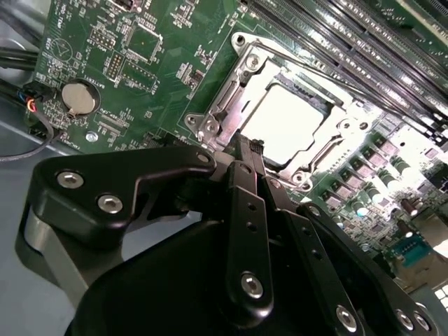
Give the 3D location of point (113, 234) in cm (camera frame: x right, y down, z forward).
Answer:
(-2.7, 1.7, 6.8)

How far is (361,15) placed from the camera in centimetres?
14.2

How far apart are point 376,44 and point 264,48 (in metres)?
0.061

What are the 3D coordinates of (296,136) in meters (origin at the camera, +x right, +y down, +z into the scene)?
(0.046, -0.019, 0.173)

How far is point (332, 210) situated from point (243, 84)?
121mm

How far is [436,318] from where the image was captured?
192 mm

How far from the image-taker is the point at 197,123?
0.584 feet

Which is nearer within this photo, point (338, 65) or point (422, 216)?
point (338, 65)

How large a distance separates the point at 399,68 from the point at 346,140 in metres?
0.050

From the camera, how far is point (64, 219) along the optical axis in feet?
0.221

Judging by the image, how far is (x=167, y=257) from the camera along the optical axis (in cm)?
7.0

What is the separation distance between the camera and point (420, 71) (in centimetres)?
15.5

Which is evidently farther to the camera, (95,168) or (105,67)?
(105,67)

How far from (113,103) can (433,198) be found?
0.236 m

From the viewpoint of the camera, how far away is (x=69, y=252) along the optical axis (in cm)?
6.6

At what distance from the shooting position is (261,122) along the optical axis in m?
0.169

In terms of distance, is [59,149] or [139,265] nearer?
[139,265]
